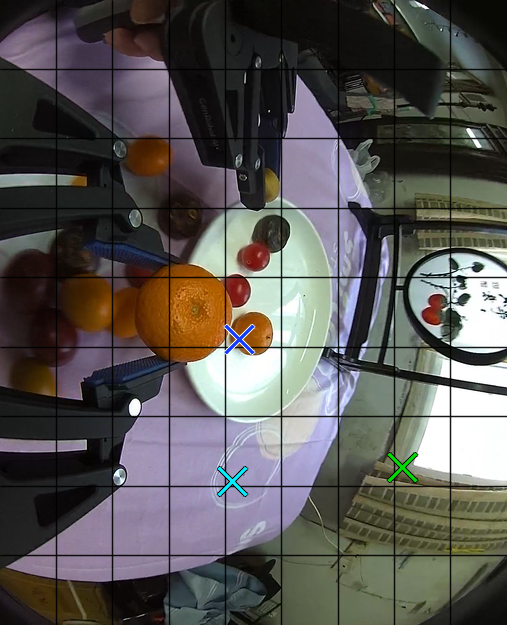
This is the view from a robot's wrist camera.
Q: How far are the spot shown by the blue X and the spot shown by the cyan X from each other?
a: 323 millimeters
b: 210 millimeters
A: b
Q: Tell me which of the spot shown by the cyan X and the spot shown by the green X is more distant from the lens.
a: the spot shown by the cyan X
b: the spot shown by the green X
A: b
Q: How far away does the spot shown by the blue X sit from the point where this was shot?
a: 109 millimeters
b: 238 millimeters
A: b
